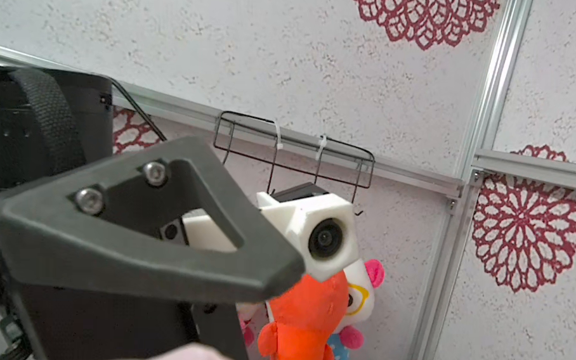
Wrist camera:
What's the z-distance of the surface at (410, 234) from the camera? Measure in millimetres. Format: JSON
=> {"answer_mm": 722}
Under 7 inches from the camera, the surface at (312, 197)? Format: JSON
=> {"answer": false}
